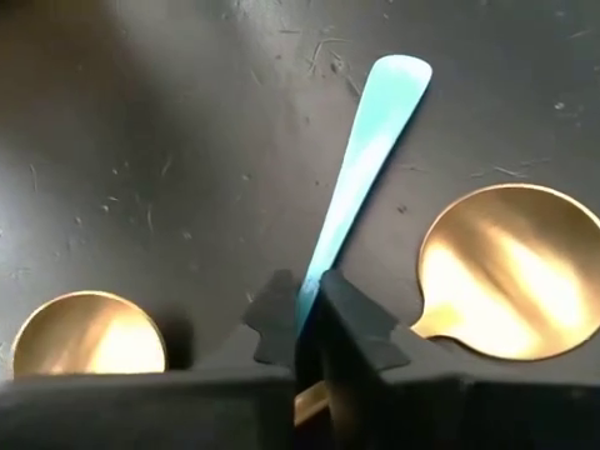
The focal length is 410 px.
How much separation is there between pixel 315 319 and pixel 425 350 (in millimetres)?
38

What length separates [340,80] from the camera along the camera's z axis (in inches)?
4.78

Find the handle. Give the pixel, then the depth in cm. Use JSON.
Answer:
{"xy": [399, 78], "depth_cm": 11.5}

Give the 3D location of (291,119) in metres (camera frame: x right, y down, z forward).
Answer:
(-0.003, -0.031, 0.121)

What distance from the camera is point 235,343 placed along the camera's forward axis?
0.065 m

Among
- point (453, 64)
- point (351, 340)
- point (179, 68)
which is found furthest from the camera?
point (179, 68)

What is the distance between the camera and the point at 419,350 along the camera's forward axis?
2.56 inches

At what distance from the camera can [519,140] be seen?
0.345 feet

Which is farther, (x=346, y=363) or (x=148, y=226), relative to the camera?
(x=148, y=226)

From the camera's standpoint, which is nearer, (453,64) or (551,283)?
(551,283)

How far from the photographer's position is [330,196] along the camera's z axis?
11.2cm

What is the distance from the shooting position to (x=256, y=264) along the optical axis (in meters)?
0.111

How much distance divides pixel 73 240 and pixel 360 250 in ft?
0.301

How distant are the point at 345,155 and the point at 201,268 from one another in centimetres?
5.1

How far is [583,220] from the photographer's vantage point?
0.093 meters

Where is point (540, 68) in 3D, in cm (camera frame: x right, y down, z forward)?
(6.2, -4.1, 10.9)

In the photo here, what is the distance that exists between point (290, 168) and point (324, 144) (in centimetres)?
1.2

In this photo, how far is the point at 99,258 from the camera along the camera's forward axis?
0.123 m
